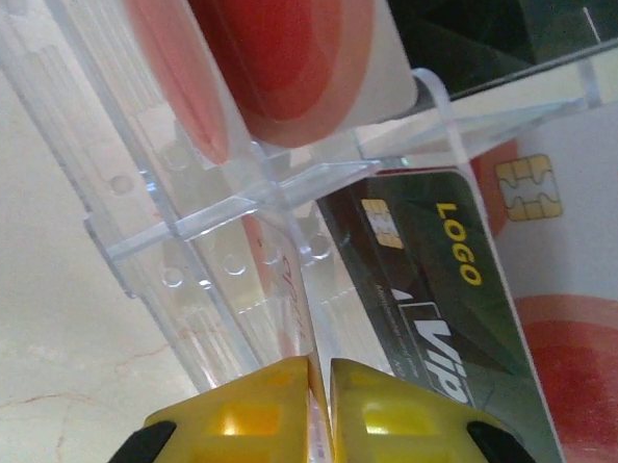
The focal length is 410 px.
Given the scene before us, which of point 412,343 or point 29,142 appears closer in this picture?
point 412,343

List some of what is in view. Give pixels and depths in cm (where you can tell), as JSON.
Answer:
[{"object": "clear plastic tray", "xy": [173, 232]}, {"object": "black card", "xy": [442, 283], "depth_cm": 7.6}, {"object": "thin pale card", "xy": [287, 294]}]

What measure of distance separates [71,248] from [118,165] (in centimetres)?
3.3

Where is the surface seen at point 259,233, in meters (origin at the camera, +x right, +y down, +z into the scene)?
(-0.017, 0.001, 0.144)

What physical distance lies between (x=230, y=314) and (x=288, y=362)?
0.240 feet

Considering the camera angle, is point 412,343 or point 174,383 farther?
point 174,383

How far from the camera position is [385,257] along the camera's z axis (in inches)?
3.57

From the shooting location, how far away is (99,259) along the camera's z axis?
143 mm

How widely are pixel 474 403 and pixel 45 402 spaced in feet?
0.491

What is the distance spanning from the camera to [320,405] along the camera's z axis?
8.5cm

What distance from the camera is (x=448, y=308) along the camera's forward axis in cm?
7.9

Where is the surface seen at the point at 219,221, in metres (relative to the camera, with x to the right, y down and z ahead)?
(-0.032, -0.004, 0.144)

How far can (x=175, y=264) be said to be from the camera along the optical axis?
0.147 m

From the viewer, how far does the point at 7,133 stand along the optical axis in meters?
0.131

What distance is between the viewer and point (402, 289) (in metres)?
0.091

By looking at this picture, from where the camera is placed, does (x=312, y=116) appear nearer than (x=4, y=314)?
Yes

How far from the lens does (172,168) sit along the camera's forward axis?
139mm

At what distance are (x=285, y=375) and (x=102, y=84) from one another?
0.110 m
